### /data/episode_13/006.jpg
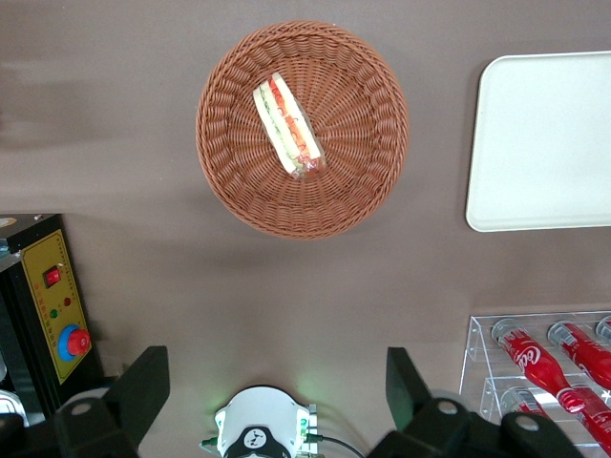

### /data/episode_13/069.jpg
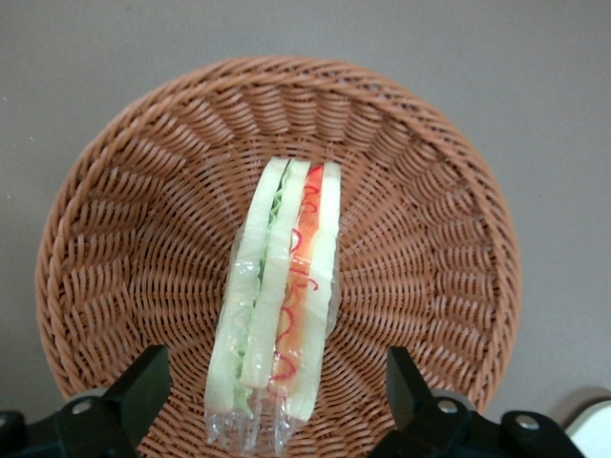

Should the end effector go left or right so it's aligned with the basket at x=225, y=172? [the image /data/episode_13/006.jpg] left
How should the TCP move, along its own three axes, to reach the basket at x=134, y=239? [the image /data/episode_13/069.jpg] 0.107m left, 0.033m up, 0.097m forward
